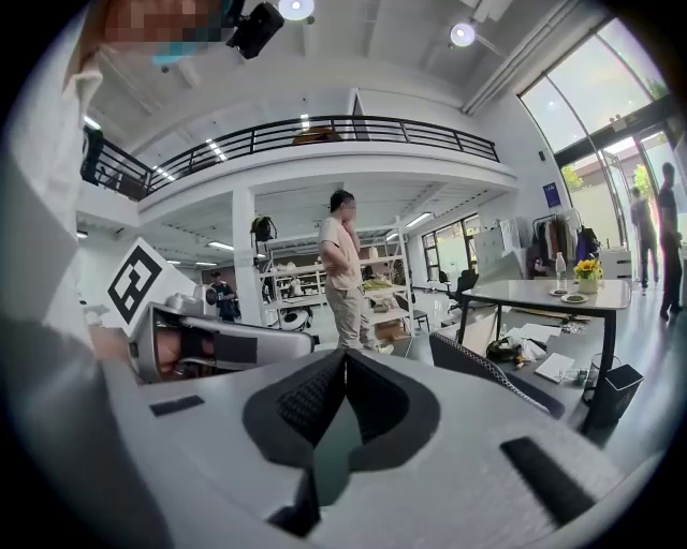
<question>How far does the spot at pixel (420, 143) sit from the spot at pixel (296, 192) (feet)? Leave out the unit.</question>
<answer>8.4</answer>
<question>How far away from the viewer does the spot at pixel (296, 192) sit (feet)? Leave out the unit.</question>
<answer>9.2</answer>
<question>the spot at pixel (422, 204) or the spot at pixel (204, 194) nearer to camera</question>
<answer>spot at pixel (204, 194)</answer>
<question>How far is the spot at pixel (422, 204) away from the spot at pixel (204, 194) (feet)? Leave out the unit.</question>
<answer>14.5</answer>
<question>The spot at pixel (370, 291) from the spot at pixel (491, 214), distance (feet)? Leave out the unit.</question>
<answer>13.7</answer>
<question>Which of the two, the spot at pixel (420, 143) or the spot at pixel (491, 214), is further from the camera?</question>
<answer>spot at pixel (491, 214)</answer>
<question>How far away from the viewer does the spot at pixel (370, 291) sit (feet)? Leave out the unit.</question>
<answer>7.4</answer>
